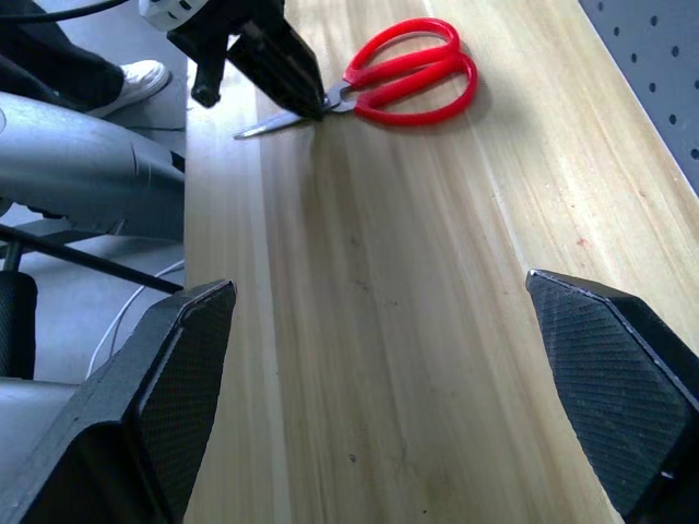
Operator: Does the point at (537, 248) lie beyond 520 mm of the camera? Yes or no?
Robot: No
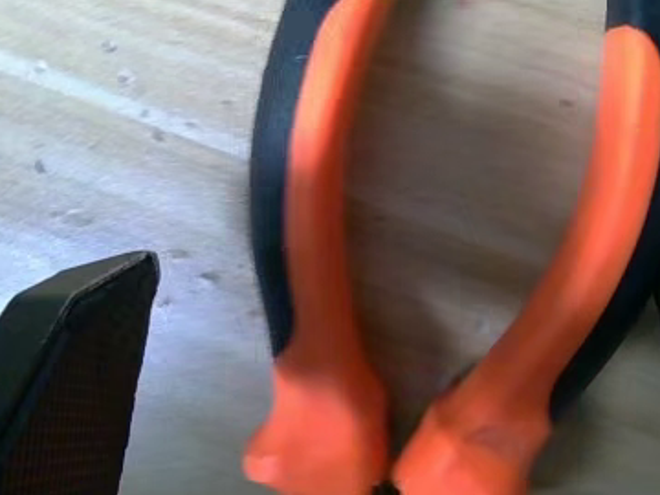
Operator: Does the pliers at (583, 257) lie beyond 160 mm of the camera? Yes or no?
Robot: No
